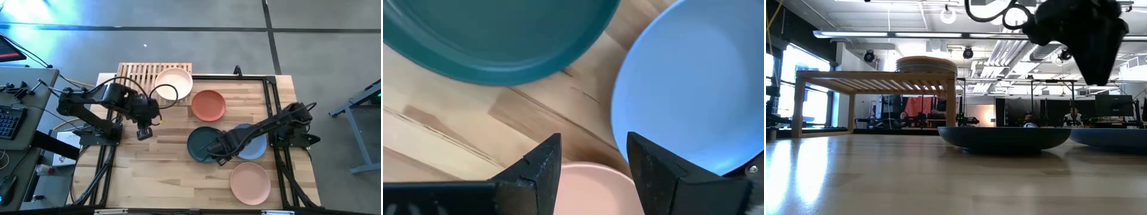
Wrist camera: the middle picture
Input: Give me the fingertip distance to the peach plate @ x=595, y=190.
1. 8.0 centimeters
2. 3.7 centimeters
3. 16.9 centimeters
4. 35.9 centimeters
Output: 3.
